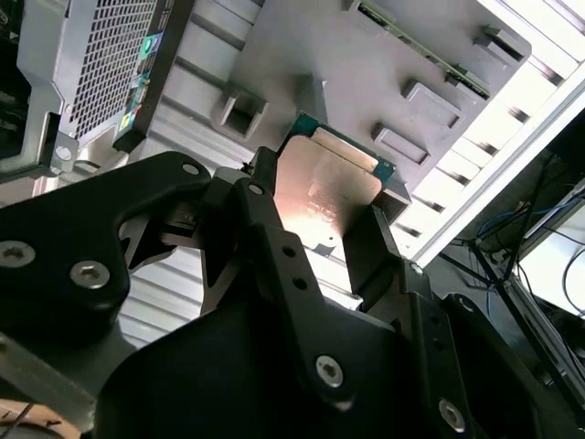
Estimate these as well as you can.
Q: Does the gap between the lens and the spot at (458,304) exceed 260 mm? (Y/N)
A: N
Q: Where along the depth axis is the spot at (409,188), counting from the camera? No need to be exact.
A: 385 mm
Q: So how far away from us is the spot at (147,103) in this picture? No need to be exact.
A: 329 mm
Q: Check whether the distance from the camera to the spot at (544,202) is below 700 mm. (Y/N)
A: N
